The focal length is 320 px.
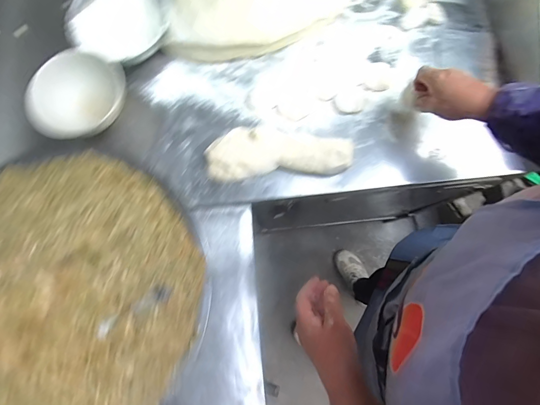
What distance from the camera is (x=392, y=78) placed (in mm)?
619

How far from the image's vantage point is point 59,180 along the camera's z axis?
436mm

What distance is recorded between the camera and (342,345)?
35.4 cm

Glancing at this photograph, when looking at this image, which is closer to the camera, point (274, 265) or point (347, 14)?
point (347, 14)

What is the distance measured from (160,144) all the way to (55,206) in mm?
229

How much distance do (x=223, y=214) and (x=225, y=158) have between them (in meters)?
0.105

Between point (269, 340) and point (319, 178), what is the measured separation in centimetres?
94.9

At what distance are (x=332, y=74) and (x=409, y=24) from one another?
18.3cm

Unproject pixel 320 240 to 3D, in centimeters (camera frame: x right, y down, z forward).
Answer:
(20.9, 15.9, 131.6)

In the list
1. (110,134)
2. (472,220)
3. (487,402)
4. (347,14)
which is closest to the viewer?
(487,402)

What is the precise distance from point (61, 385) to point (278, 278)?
3.325 ft

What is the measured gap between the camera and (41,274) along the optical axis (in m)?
0.350

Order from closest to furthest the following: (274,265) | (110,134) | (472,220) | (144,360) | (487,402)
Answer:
(487,402)
(472,220)
(144,360)
(110,134)
(274,265)

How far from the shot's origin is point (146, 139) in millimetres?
604

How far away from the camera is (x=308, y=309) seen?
0.395 m

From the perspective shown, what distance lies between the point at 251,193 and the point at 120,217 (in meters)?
0.236

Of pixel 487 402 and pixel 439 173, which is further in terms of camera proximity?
pixel 439 173

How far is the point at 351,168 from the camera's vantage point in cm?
58.8

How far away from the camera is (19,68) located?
68.8 centimetres

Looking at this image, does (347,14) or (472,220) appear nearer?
(472,220)

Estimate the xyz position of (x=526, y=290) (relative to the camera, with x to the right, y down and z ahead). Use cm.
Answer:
(15.5, 5.3, 19.1)

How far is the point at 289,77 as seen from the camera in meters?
0.626

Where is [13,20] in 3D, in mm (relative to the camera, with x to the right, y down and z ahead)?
(-538, -383, 664)
